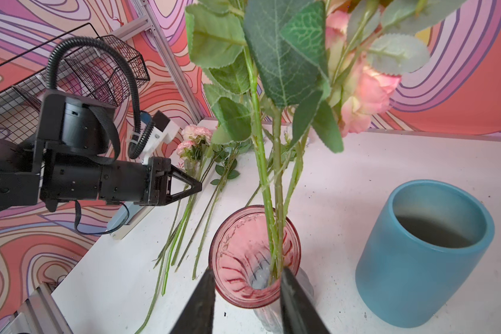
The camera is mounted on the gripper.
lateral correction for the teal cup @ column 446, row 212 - Right
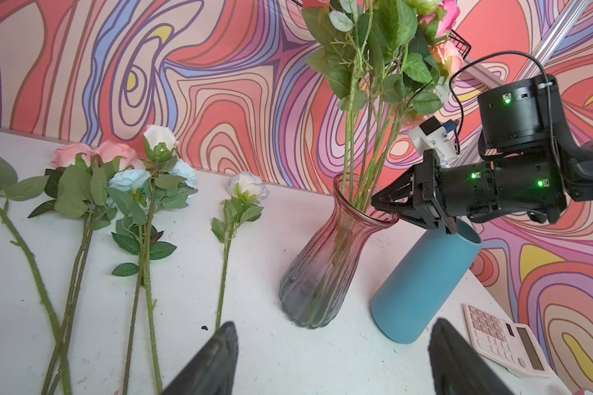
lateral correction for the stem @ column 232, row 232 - Left
